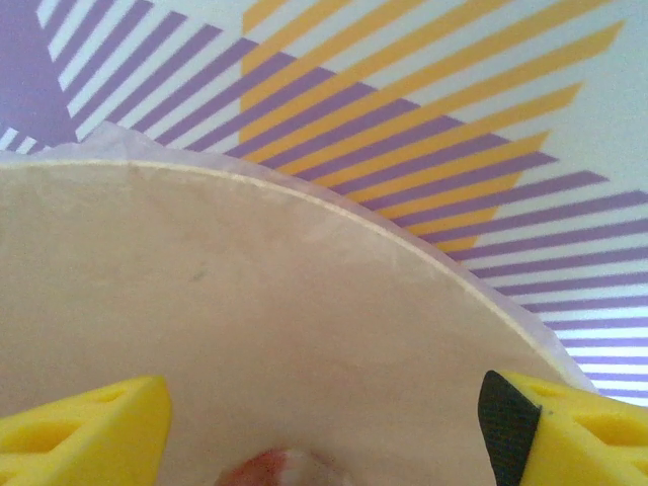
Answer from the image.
Roughly how far is point x=180, y=90 from point x=521, y=75 in the actual scene?

10.7 cm

I want to know how far point x=430, y=42 is from the camera.

9.6 cm

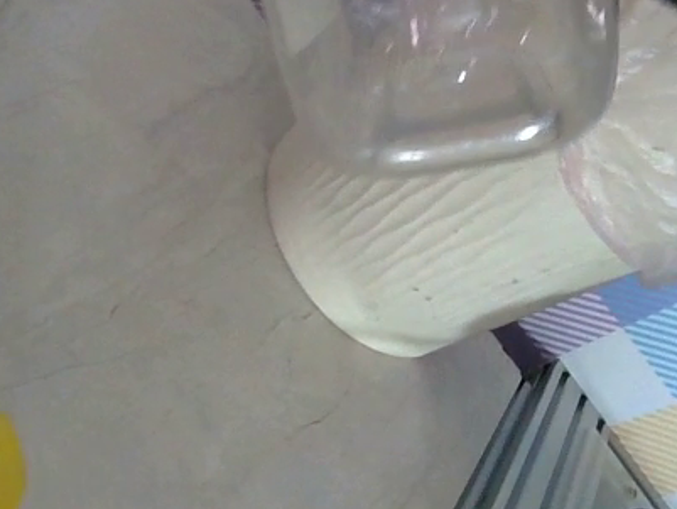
Roughly how far is point x=655, y=376 from point x=279, y=300 in the actual scene?

39.0 cm

I want to know how far point x=140, y=14 is from the camera.

50.1 cm

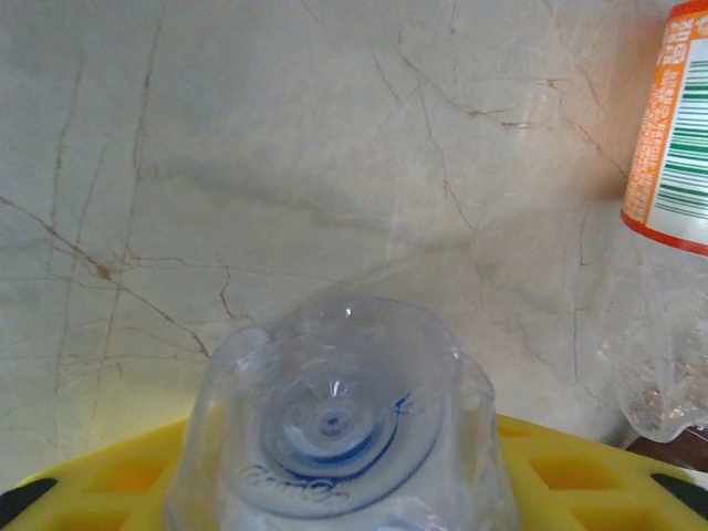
Roughly how far is point x=202, y=304 from point x=402, y=256 in the actual scene?

3.9 cm

I want to know how far point x=92, y=447 is from the camera.

7.9 cm

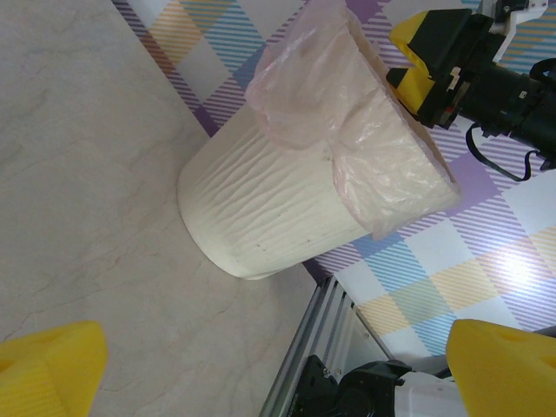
Roughly how far is point x=207, y=274 from point x=354, y=143 in the actual scene?

25.6 cm

I want to know how far point x=307, y=120 is from the camera.

33.4 cm

